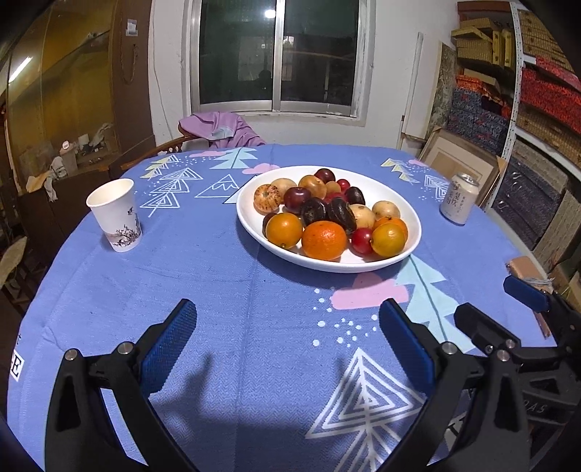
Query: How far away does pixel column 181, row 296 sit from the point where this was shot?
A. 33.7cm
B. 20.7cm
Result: B
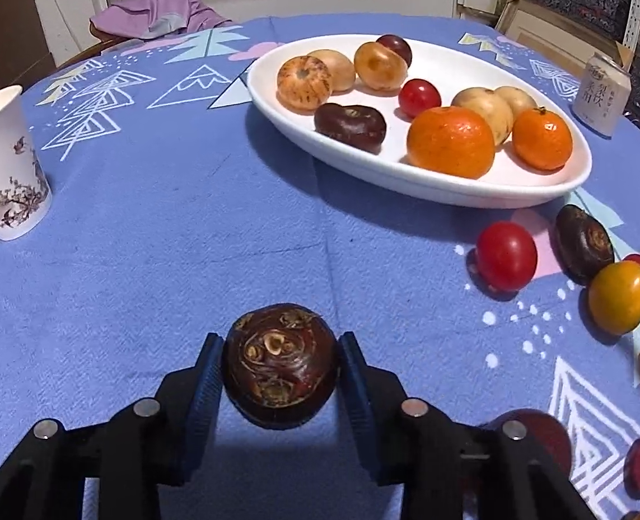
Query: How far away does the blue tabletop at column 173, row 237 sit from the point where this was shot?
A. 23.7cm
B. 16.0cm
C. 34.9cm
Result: B
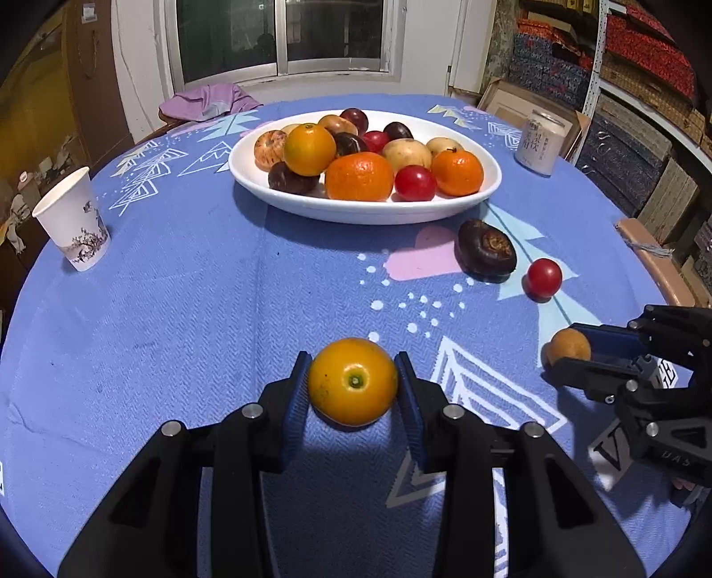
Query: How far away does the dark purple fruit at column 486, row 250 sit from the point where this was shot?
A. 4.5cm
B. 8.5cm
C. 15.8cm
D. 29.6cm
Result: C
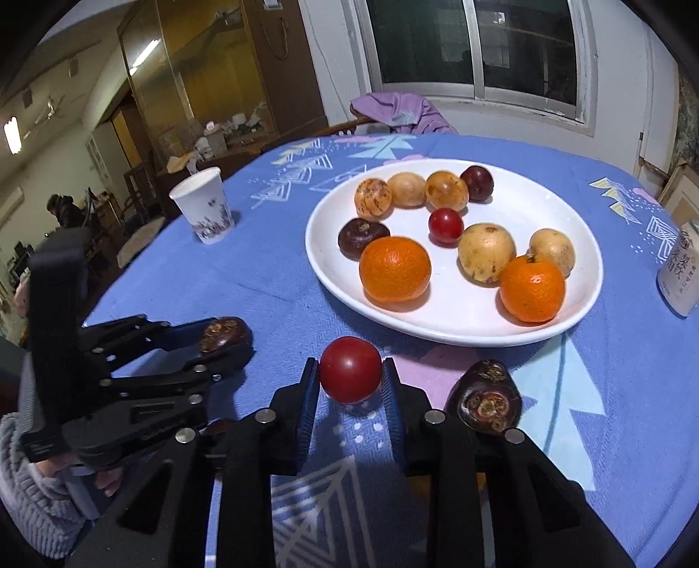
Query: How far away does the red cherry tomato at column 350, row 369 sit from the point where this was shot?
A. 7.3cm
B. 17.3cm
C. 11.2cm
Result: C
